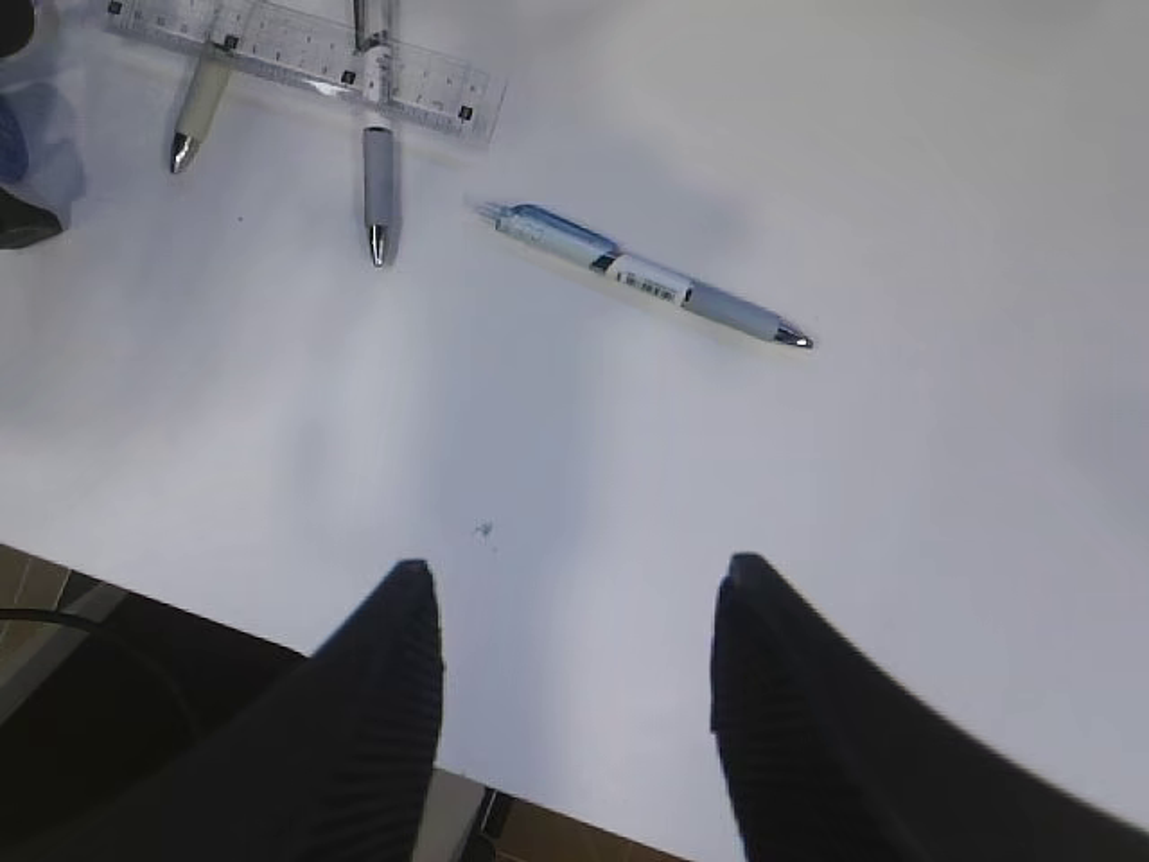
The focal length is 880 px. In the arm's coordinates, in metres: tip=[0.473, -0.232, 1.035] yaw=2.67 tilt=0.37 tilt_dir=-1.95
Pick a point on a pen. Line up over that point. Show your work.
Pen: pixel (528, 223)
Going straight down, the gripper lands at: (580, 424)
Offset right in the picture ≈ -0.021 m
Offset up in the picture ≈ 0.083 m
Picture right, in the arm's axes = (cos(yaw), sin(yaw)) = (cos(2.67), sin(2.67)) = (-0.891, 0.454)
Picture up, in the arm's axes = (-sin(yaw), cos(yaw)) = (-0.454, -0.891)
Move = offset right × picture right + offset up × picture up = -0.021 × (-0.891, 0.454) + 0.083 × (-0.454, -0.891) = (-0.019, -0.083) m
Target = tip + move = (0.473, -0.232) + (-0.019, -0.083) = (0.454, -0.315) m
Distance to move = √((-0.019)² + (-0.083)²) = 0.085 m
Lined up before the move (within 0.02 m)? 0.085 ≥ 0.02, so no
